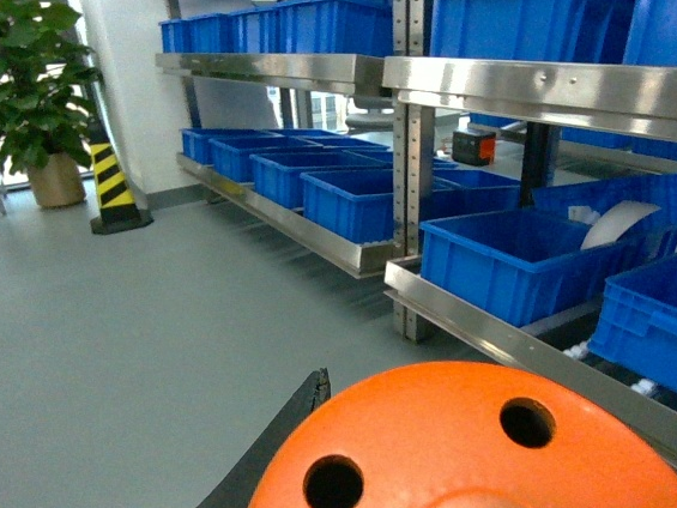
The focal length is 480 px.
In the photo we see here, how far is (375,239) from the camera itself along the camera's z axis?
162.9cm

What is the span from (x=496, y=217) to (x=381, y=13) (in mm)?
692

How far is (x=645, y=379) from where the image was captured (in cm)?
94.8

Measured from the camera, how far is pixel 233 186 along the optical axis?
92.04 inches

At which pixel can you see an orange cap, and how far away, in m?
(475,465), 0.071 m

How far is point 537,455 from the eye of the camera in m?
0.073

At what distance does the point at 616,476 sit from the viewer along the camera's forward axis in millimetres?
70

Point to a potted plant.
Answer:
(31,82)

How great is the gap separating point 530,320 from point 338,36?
931 mm

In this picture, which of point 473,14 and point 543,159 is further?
point 543,159

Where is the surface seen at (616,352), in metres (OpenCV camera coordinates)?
(0.588, 0.210, 0.977)

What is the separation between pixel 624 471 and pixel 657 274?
4.273 ft

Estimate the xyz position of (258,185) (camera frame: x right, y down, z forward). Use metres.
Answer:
(-0.353, -0.303, 2.151)

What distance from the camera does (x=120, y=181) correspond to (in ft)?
9.627

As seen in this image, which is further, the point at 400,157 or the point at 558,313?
the point at 400,157

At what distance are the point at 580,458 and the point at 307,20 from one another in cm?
158.2

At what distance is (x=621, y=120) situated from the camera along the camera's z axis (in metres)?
0.763

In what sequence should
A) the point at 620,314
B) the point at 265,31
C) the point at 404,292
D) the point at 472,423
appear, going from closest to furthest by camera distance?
the point at 472,423
the point at 620,314
the point at 404,292
the point at 265,31

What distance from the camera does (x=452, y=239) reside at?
1180 millimetres
